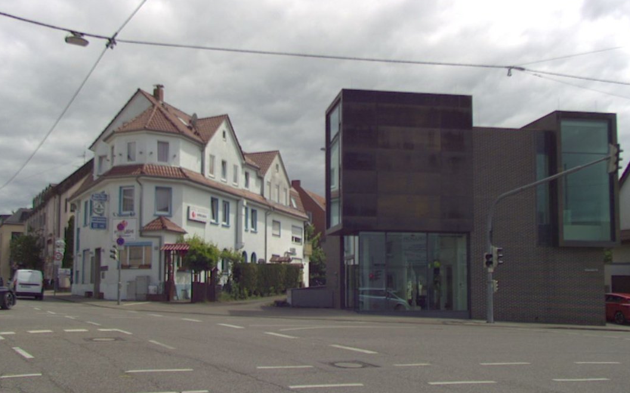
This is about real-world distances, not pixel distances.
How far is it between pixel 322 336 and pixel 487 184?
1650cm

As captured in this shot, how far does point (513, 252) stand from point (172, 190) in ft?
65.3

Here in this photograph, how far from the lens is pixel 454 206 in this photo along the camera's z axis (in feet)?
89.2

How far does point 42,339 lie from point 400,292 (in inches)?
1554

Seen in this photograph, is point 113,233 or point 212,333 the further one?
point 113,233

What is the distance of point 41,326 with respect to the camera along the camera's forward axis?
47.6 feet

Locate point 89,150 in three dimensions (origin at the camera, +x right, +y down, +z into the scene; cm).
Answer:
(-1556, -308, 4036)

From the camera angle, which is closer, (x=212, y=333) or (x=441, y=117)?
(x=212, y=333)

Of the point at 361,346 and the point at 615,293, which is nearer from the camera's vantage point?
the point at 361,346

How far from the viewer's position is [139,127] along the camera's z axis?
3668 cm

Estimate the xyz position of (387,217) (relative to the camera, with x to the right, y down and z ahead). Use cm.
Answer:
(315, 91, 2648)

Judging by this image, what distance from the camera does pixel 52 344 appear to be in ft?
34.5

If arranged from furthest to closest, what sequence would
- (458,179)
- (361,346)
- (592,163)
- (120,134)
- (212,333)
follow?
(120,134) > (458,179) > (592,163) > (212,333) > (361,346)

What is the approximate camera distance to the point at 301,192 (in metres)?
70.6

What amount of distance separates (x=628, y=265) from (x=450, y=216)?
47.6 feet

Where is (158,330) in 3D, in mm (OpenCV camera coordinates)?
(-3919, 3253, 14404)

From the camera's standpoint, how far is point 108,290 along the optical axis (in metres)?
35.0

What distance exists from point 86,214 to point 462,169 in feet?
89.6

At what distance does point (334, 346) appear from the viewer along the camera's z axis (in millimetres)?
11707

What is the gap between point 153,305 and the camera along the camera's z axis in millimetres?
31115

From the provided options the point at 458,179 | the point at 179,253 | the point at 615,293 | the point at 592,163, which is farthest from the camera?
the point at 179,253

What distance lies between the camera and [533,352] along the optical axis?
11932 mm

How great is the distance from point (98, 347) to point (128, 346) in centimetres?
54
